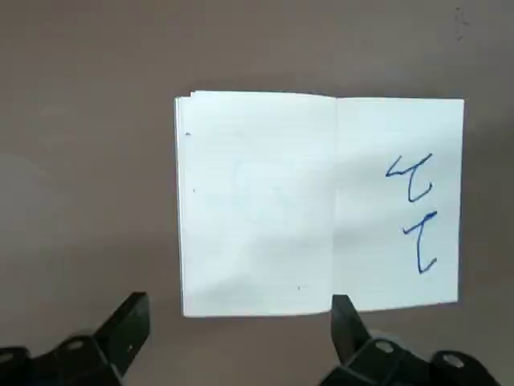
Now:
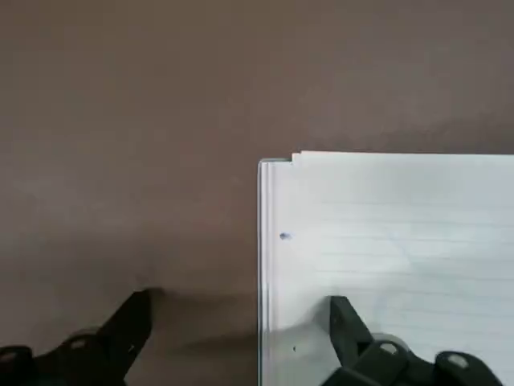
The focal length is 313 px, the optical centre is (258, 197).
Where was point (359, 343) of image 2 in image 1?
on the gripper
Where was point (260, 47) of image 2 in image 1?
[173, 36]
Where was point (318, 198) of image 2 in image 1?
[203, 115]
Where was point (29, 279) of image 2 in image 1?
[55, 159]
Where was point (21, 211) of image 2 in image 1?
[49, 123]
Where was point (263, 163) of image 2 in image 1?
[176, 99]
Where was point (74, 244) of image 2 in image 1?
[78, 140]
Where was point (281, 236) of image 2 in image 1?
[186, 134]
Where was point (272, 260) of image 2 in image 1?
[182, 146]
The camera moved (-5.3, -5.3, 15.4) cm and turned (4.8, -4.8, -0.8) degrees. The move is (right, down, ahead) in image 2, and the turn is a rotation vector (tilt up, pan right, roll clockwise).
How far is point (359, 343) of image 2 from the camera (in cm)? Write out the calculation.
In image 1: it moves with the camera, so can't triangulate
Depth ≈ 10.4 cm
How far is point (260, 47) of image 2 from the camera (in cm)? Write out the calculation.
In image 1: (173, 36)
Lens distortion: small
Without the rotation = (173, 36) rotated by (-4.8, 4.8, 0.8) degrees = (205, 69)
Shift in x = 205 − 260 = -55 px
Pixels from centre = 205 − 258 = -53 px
Depth = (focal length × move right − pixels from centre × move ahead) ÷ shift = (313 × (-5.3) − (-53) × 15.4) ÷ (-55) = (-1658.9 − (-816.2)) ÷ (-55) = -842.7 ÷ (-55) = 15.3 cm
